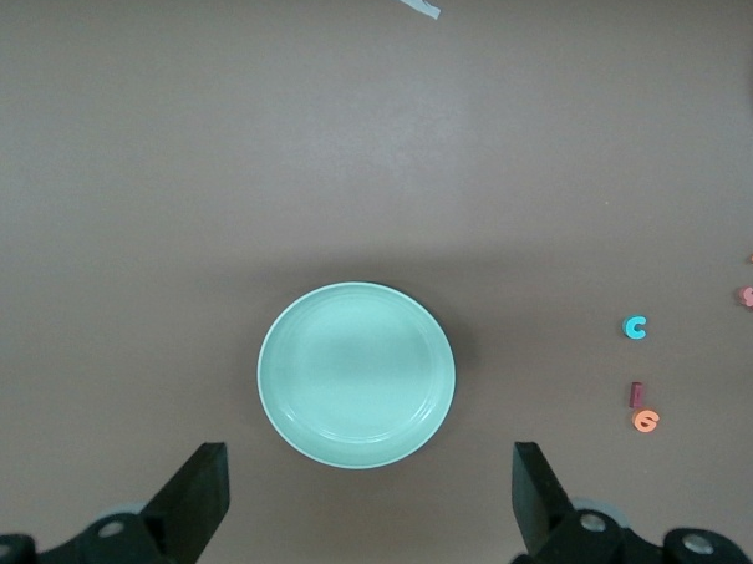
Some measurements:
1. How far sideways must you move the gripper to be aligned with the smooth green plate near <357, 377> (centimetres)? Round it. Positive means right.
-4
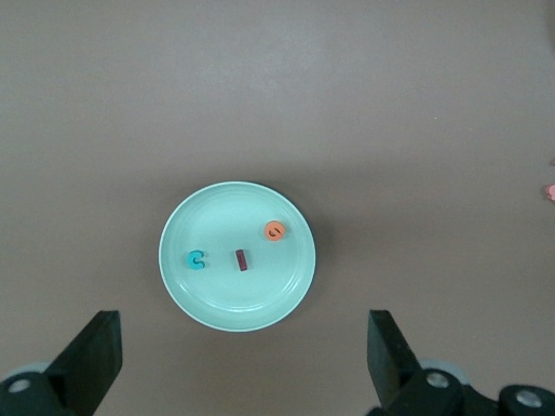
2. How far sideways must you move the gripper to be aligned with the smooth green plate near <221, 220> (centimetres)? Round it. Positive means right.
-6
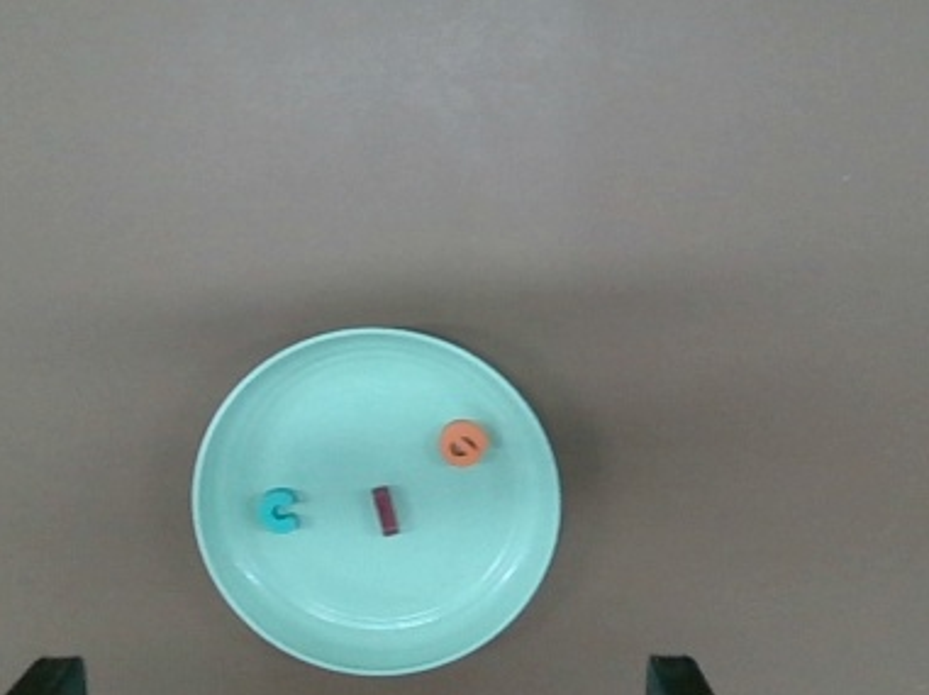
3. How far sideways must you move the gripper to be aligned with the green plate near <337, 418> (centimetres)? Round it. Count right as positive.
-4
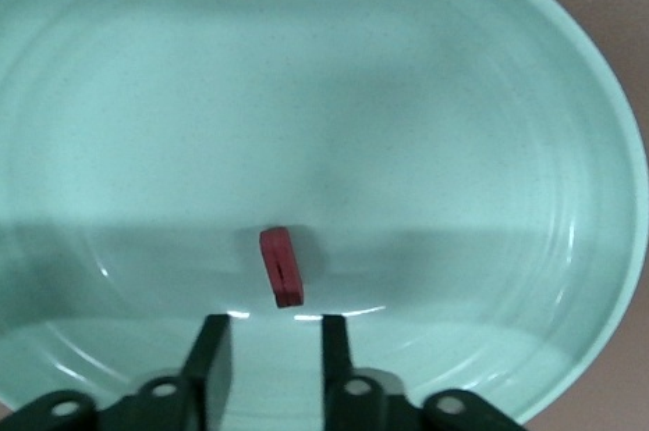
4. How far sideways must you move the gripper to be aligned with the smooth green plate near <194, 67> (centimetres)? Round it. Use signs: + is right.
-2
